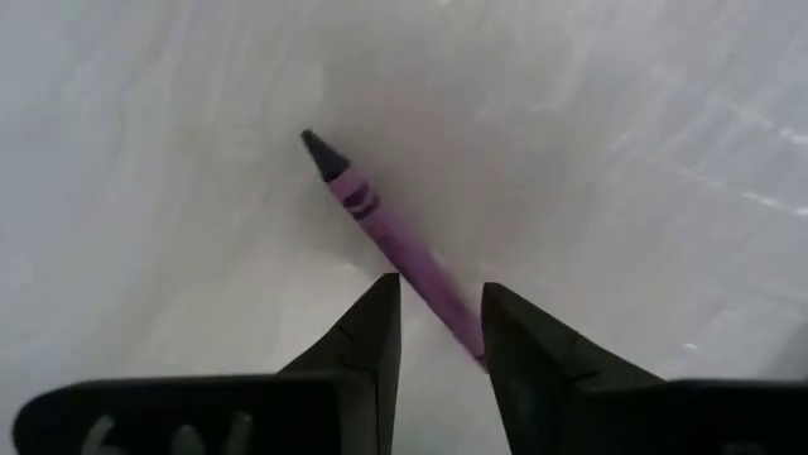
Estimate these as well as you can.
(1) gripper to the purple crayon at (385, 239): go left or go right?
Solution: left
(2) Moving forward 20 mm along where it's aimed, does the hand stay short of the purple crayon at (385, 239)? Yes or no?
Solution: no
